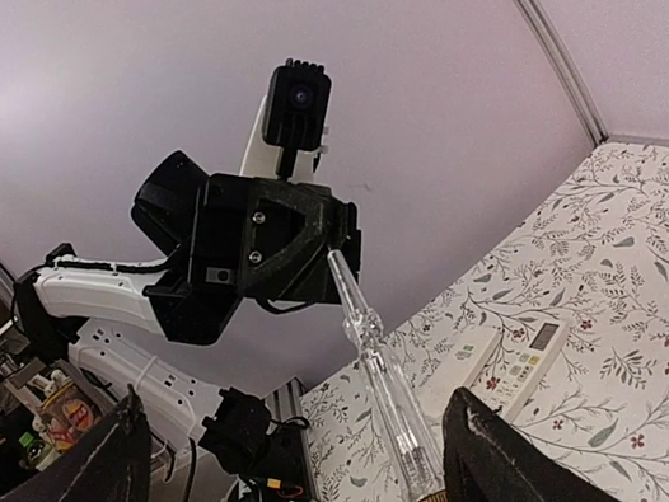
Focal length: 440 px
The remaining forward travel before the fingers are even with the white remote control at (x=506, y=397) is 190 millimeters.
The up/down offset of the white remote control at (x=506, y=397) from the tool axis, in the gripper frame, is 264 millimeters down.
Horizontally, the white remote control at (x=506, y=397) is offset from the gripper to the right.
